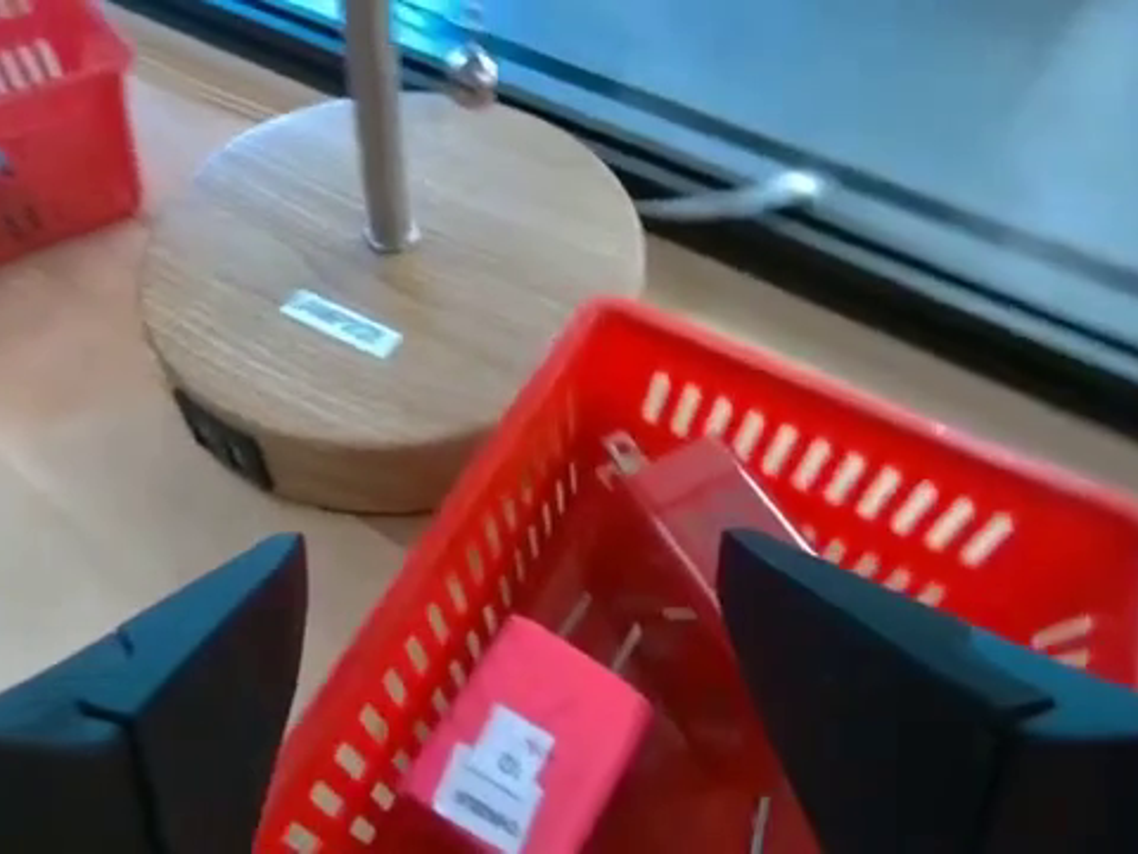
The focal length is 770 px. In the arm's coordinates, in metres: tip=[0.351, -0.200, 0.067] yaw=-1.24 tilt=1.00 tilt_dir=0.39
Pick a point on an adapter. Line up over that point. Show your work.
Adapter: at (527, 736)
Going straight down, the gripper lands at: (532, 657)
Error right in the picture ≈ -0.002 m
Error up in the picture ≈ -0.014 m
Picture right, in the arm's axes = (cos(yaw), sin(yaw)) = (cos(-1.24), sin(-1.24)) = (0.325, -0.946)
Picture up, in the arm's axes = (-sin(yaw), cos(yaw)) = (0.946, 0.325)
Move = error right × picture right + error up × picture up = -0.002 × (0.325, -0.946) + (-0.014) × (0.946, 0.325) = (-0.014, -0.003) m
Target = tip + move = (0.351, -0.200) + (-0.014, -0.003) = (0.337, -0.203) m
Length of the move = √((-0.014)² + (-0.003)²) = 0.014 m
Lined up to begin with (within 0.02 m)? 0.014 < 0.02, so yes
